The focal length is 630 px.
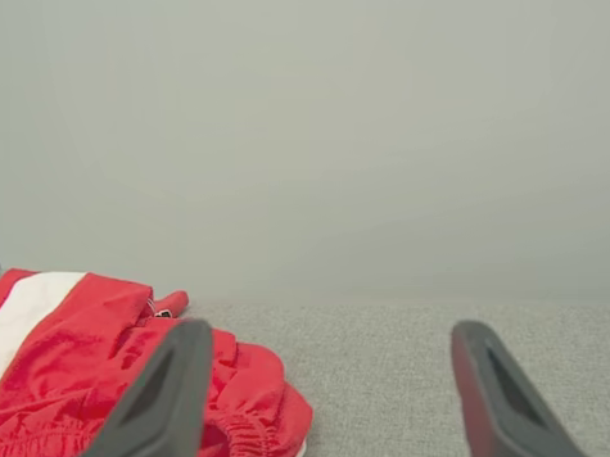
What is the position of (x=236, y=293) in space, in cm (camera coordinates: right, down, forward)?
(-8.6, 8.6, 81.8)

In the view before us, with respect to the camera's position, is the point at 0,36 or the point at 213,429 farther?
the point at 0,36

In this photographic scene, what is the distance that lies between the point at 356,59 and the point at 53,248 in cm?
49.6

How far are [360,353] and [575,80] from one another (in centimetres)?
40.3

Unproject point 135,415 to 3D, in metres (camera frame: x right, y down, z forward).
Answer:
(-0.023, 0.025, 0.084)

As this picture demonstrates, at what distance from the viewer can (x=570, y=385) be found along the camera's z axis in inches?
12.10

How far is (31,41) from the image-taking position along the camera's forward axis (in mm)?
776

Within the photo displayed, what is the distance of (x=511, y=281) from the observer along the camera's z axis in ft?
2.32

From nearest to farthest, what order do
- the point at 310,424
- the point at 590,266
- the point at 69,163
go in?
the point at 310,424
the point at 590,266
the point at 69,163

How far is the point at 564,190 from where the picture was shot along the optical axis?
0.65m

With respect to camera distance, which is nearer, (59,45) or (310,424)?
(310,424)

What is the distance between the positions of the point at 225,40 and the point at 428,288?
0.36 meters

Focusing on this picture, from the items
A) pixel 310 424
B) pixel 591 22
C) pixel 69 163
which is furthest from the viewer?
pixel 69 163

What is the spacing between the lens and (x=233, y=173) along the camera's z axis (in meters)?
0.76

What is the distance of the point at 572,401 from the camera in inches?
11.58

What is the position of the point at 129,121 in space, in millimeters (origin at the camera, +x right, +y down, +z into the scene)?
(-206, -125, 777)

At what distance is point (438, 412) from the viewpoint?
0.30m

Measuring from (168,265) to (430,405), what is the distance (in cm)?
58.5

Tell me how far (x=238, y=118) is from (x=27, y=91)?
0.27m

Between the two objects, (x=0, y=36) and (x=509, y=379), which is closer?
(x=509, y=379)

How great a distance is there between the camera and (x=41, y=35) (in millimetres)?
771

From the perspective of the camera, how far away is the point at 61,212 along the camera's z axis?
860mm

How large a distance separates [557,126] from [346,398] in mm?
435
